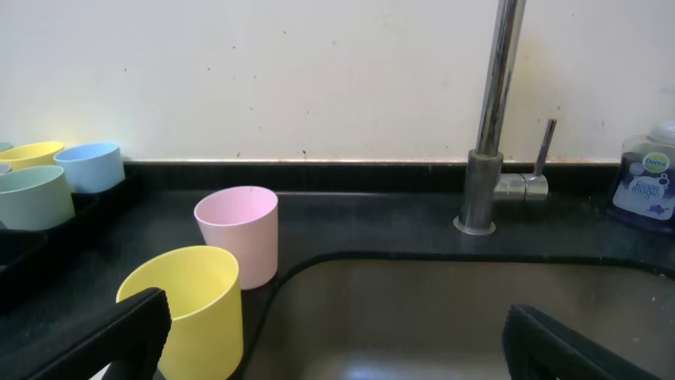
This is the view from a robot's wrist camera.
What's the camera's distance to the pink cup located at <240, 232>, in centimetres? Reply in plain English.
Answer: From the lens, the pink cup located at <240, 232> is about 30.0 cm away.
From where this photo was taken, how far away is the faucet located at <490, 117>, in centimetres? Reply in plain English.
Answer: From the lens, the faucet located at <490, 117> is about 36.5 cm away.
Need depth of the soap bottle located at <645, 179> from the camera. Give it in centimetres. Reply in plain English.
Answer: Seen from the camera, the soap bottle located at <645, 179> lies at a depth of 40.1 cm.
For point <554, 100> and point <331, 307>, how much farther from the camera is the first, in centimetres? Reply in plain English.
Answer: The front-to-back separation from point <331, 307> back to point <554, 100> is 7.7 cm.
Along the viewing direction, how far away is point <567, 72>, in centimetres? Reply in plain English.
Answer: Point <567, 72> lies at roughly 43.4 cm from the camera.
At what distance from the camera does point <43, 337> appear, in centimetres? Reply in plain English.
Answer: From where the picture was taken, point <43, 337> is about 29.4 cm away.
